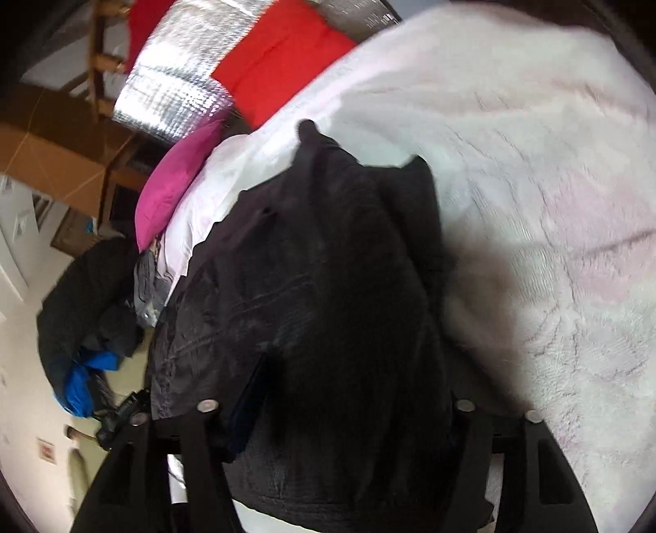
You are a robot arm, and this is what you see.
Quick one: depth of the surface at (x=279, y=439) (centimetres)? Round it. Tell me briefly.
Answer:
Close to 10 centimeters.
Find the distance between the surface at (x=406, y=312) and the surface at (x=486, y=261). Give it in centimetres. Round it. Tell me briefly.
Answer:
5 centimeters or so.
How much more remote from the camera is the surface at (x=368, y=134) than the surface at (x=470, y=125) (centimetres)? Round it. Tell me briefly.
Answer:
Estimated 8 centimeters.
Is the surface at (x=406, y=312) more than 7 centimeters from where the picture was taken? True or false?
Answer:
true
